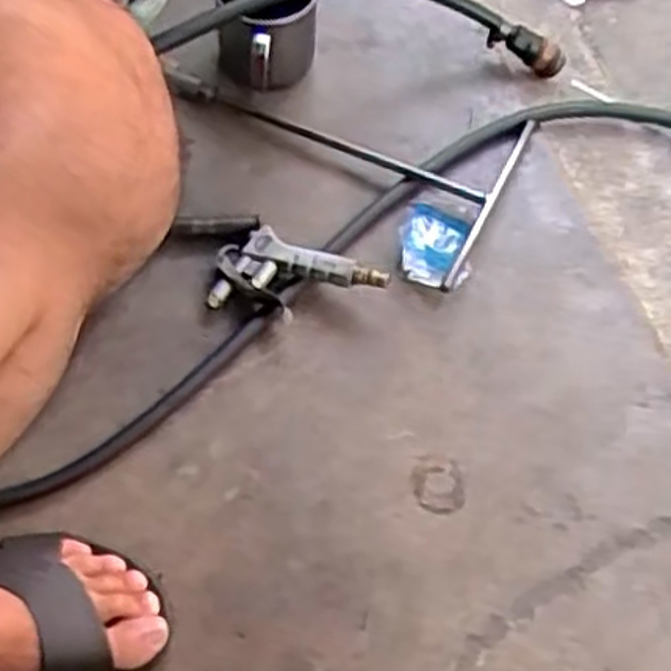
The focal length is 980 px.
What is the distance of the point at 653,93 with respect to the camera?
915mm

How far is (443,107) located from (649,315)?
25.5cm

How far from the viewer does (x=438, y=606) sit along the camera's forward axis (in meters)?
0.655

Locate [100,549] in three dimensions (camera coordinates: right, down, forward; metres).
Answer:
(-0.156, 0.143, 0.641)

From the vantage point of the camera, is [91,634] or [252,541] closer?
[91,634]

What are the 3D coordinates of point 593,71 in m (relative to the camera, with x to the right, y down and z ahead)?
(0.233, -0.238, 0.905)

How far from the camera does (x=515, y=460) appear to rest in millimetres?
709

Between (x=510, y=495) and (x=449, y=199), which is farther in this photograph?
(x=449, y=199)

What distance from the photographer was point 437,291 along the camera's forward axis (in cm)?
76.4

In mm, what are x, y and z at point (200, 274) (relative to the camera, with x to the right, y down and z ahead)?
(-105, -48, 766)

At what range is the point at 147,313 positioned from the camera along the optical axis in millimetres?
755

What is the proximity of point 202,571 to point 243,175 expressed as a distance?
1.126ft

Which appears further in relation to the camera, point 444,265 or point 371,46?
point 371,46

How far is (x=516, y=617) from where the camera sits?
2.150 feet

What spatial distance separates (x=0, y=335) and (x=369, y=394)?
0.424 m

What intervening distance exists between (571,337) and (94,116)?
0.537m

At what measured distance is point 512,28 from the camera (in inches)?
33.95

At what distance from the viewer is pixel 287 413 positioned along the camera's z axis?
0.714 meters

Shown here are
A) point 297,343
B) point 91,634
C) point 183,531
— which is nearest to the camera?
point 91,634

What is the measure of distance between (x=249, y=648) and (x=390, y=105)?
1.580ft

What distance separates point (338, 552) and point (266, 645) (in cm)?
7.9

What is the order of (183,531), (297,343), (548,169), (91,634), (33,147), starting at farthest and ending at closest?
(548,169) → (297,343) → (183,531) → (91,634) → (33,147)

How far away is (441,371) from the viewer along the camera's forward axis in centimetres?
73.9
